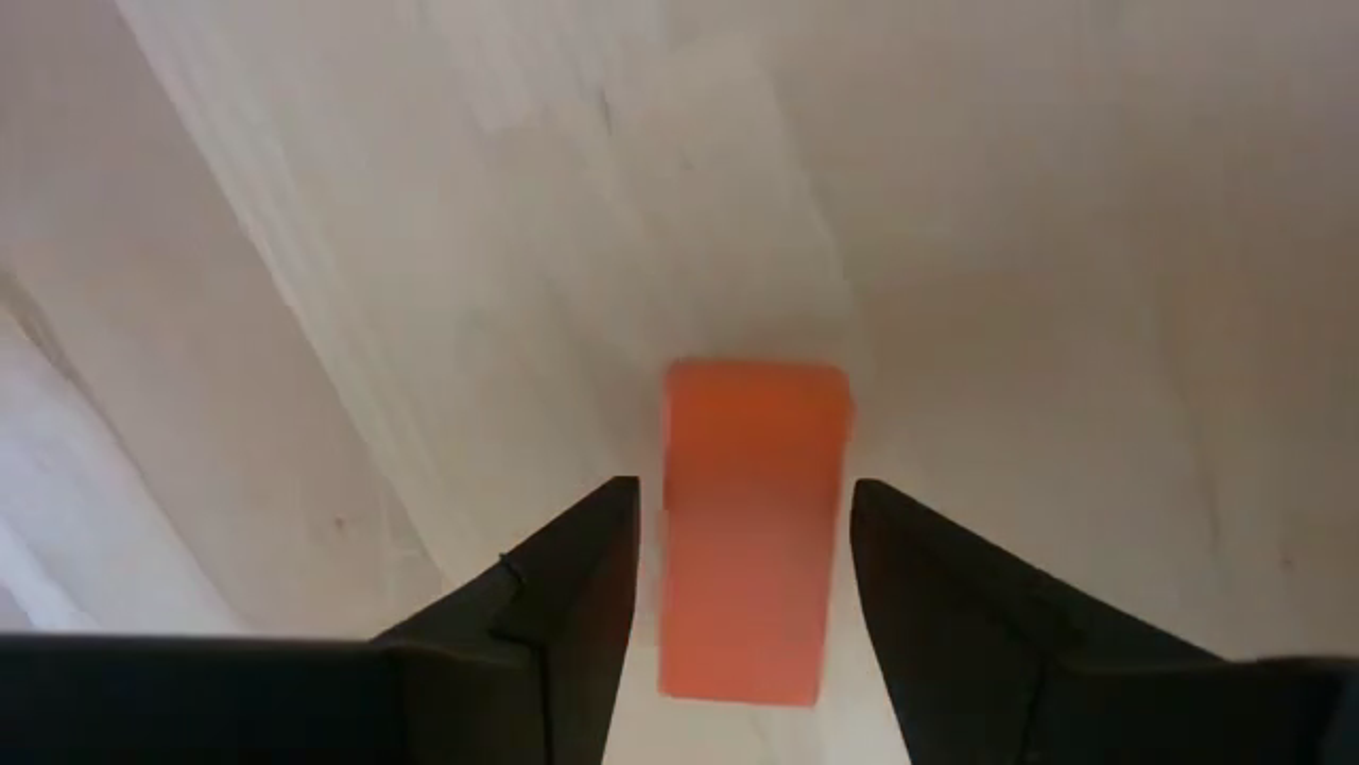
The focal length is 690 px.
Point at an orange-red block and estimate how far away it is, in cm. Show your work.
Position in the image: (752, 530)
Edges: (752, 701), (759, 361)
Size in the image = sqrt((759 - 752)**2 + (701 - 361)**2) = 340 px
Actual size ~ 6.4 cm
Depth = focal length * actual size / size in the image = 690 * 6.4 / 340 = 13.0 cm
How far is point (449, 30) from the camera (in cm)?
11.6
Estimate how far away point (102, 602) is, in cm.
15.1
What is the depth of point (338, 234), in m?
0.127
